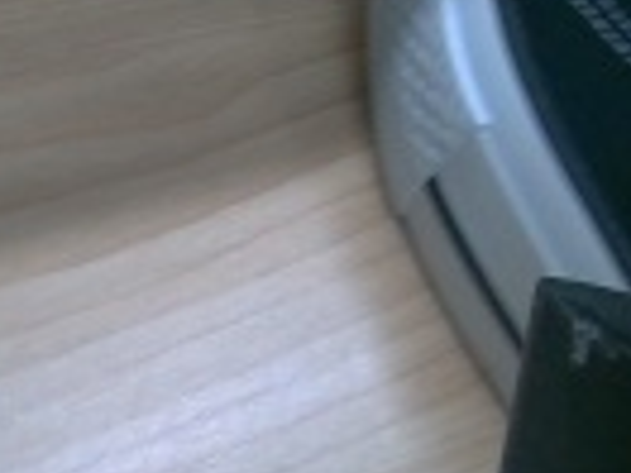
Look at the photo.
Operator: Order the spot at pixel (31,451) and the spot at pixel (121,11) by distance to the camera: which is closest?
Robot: the spot at pixel (31,451)
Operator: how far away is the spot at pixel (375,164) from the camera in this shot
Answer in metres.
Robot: roughly 0.204m
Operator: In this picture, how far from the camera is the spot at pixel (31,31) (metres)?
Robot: roughly 0.194m
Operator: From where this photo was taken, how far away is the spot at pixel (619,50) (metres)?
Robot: roughly 0.179m
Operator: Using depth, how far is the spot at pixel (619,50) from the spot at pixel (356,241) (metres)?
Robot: roughly 0.049m
